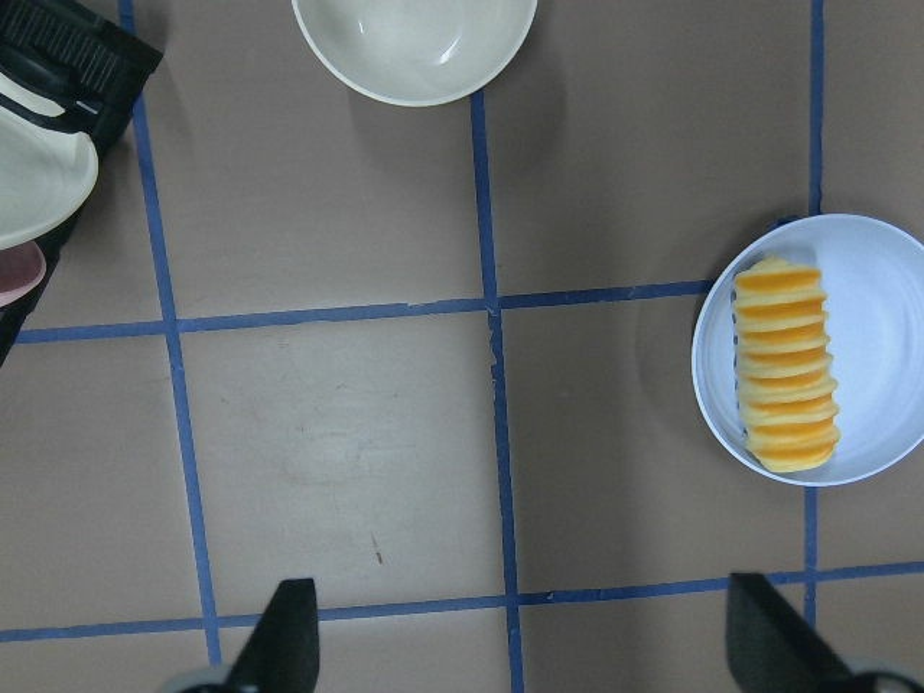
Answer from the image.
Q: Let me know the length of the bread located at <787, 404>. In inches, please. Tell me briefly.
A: At full length, the bread located at <787, 404> measures close to 6 in.
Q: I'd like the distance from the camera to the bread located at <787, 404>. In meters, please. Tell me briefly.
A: The bread located at <787, 404> is at a depth of 0.47 m.
